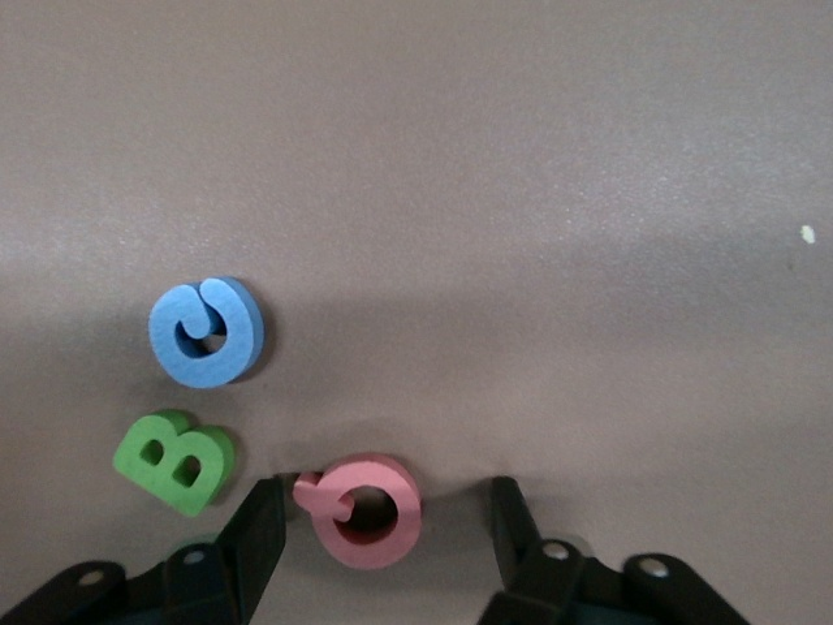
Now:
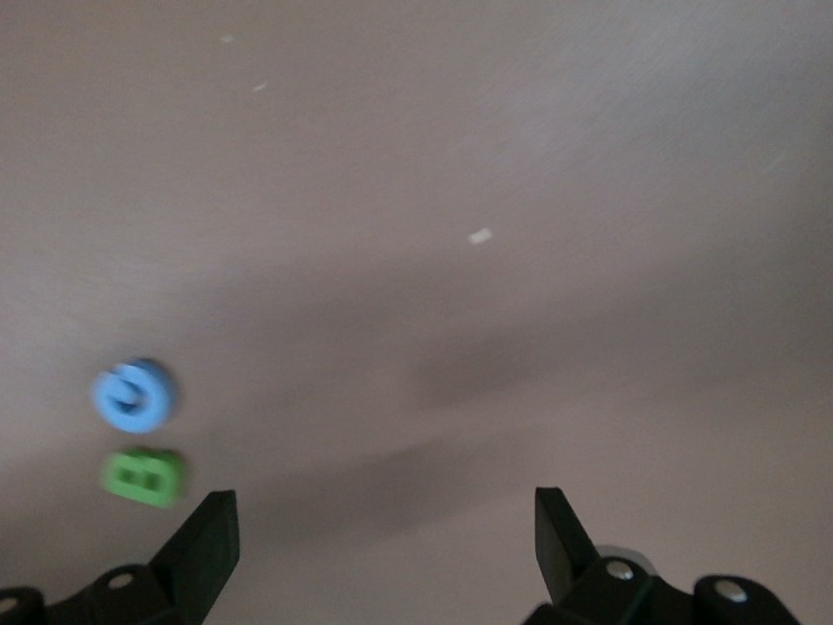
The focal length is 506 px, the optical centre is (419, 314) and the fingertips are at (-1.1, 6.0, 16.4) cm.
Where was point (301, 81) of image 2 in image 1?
out of view
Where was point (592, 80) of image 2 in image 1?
out of view
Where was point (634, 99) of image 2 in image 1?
out of view
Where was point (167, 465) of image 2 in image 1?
[215, 447]
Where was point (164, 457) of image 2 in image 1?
[215, 435]
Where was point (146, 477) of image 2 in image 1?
[180, 460]
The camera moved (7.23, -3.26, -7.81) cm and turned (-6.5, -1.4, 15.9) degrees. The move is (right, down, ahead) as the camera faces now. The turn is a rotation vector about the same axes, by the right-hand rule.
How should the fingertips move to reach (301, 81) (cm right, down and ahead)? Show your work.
Match in image 1: out of view, so can't triangulate
Depth ≈ 20.2 cm
Right of the camera = (x - centre x) · depth / focal length = (301 - 419) · 20.2 / 506 = -4.7 cm
Down from the camera = (y - centre y) · depth / focal length = (81 - 314) · 20.2 / 506 = -9.3 cm
From the fingertips = (right, down, depth) - fingertips = (-4.7, -9.3, 20.2) - (-1.1, 6.0, 16.4) = (-3.6, -15.3, 3.8) cm
Would the fingertips close on that exact spot? no
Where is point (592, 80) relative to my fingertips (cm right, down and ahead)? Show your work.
Match in image 1: out of view, so can't triangulate
Depth ≈ 19.7 cm
Right of the camera = (x - centre x) · depth / focal length = (592 - 419) · 19.7 / 506 = 6.7 cm
Down from the camera = (y - centre y) · depth / focal length = (80 - 314) · 19.7 / 506 = -9.1 cm
From the fingertips = (right, down, depth) - fingertips = (6.7, -9.1, 19.7) - (-1.1, 6.0, 16.4) = (7.8, -15.1, 3.3) cm
Would the fingertips close on that exact spot? no
